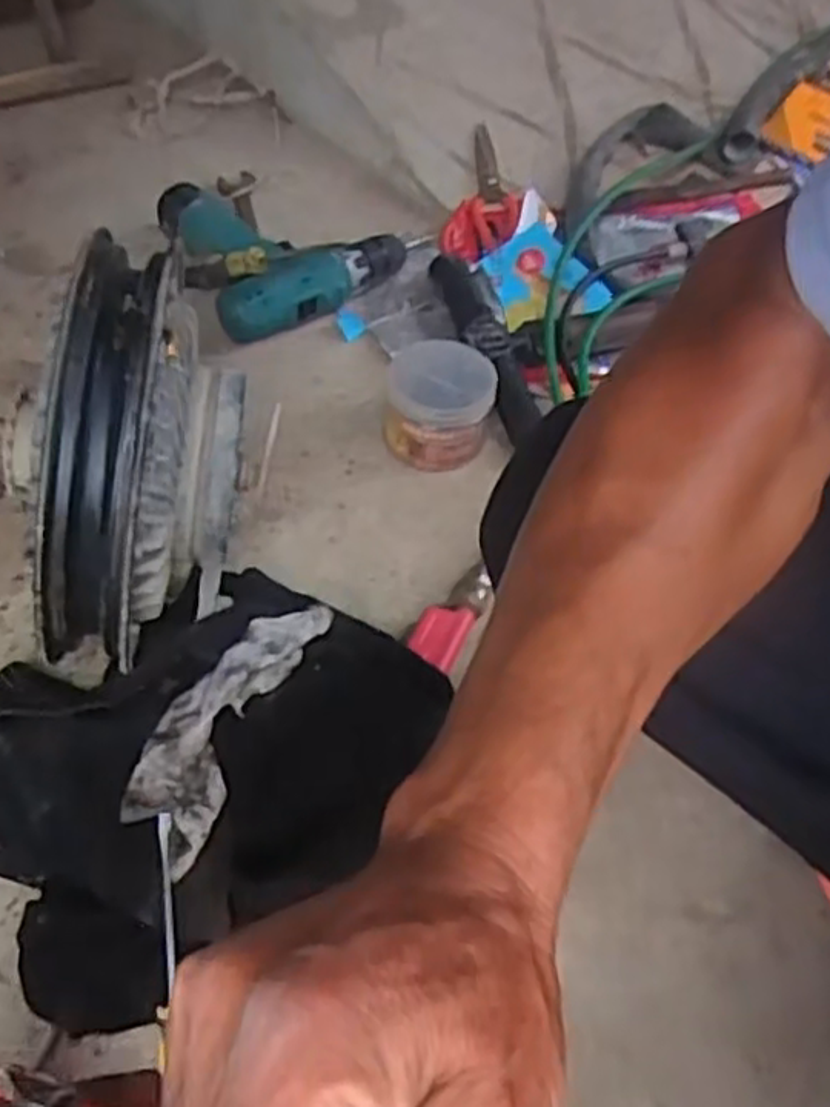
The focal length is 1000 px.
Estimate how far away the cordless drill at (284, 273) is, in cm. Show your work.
Edge pixels: (156, 204), (405, 266)
True size ≈ 23.6 cm
Size in the image = √((405 - 156)² + (266 - 204)²) = 257 px
Depth = focal length × true size / size in the image = 1000 × 23.6 / 257 = 91.8 cm
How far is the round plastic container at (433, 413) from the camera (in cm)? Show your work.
Edge pixels: (440, 339), (440, 472)
True size ≈ 10.6 cm
Size in the image = 472 - 339 = 133 px
Depth = focal length × true size / size in the image = 1000 × 10.6 / 133 = 79.7 cm
